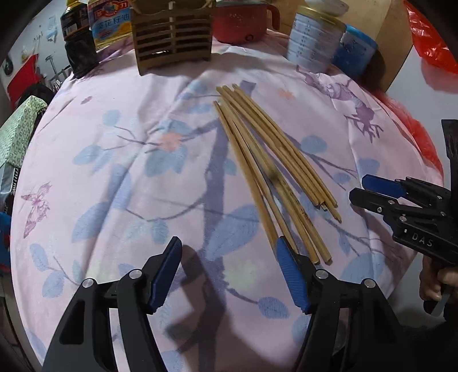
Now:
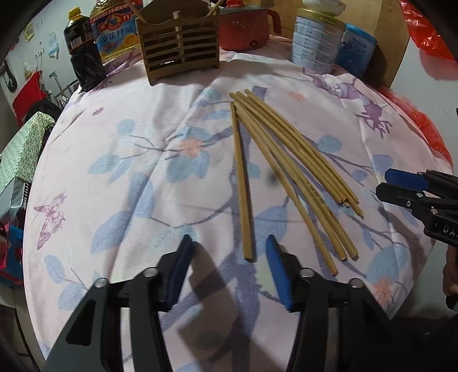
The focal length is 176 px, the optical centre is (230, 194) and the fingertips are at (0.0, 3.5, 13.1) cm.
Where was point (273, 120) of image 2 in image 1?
[257, 117]
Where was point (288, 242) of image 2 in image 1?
[259, 242]
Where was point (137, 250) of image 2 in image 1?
[113, 241]
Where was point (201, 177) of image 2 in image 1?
[178, 171]
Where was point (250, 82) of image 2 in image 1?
[239, 77]
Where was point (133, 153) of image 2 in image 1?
[116, 145]
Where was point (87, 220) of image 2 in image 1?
[69, 211]
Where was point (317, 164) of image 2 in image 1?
[296, 164]
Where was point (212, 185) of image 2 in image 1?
[188, 180]
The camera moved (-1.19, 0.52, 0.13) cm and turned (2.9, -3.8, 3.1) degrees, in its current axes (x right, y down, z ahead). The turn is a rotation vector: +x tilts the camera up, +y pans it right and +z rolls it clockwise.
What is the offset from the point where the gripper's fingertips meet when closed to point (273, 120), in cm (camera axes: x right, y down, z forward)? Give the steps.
In image 1: (257, 117)
Lens distortion: small
Corrected for the turn = (257, 117) rotated by (-2.9, 3.8, -3.1) degrees = (264, 125)
Shift in x = 264 − 273 = -9 px, too small to triangulate
Depth ≈ 19.6 cm
Right of the camera ≈ 5.3 cm
Down from the camera ≈ -9.0 cm
From the fingertips = (right, down, depth) − fingertips = (5.3, -9.0, 19.6) − (0.0, 3.5, 13.1) = (5.3, -12.5, 6.5) cm
Between the fingers? no
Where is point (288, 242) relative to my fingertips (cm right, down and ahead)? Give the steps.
In image 1: (259, 242)
Lens distortion: too large to triangulate
Depth ≈ 12.9 cm
Right of the camera ≈ 4.6 cm
Down from the camera ≈ 3.7 cm
From the fingertips = (right, down, depth) − fingertips = (4.6, 3.7, 12.9) − (0.0, 3.5, 13.1) = (4.6, 0.2, -0.2) cm
Between the fingers? maybe
